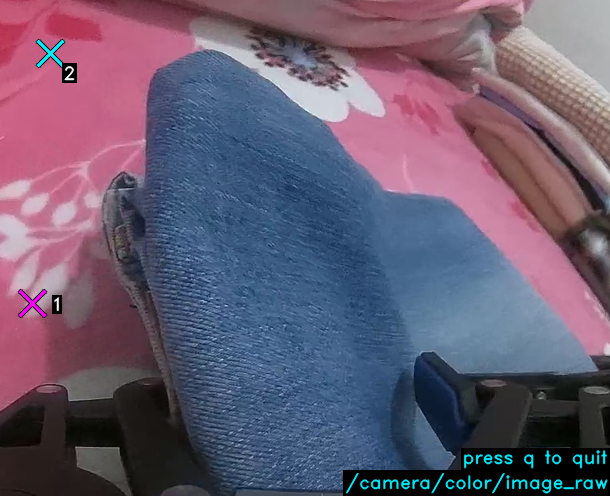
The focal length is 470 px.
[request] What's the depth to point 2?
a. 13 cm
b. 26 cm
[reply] b
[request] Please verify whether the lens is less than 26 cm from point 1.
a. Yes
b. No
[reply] a
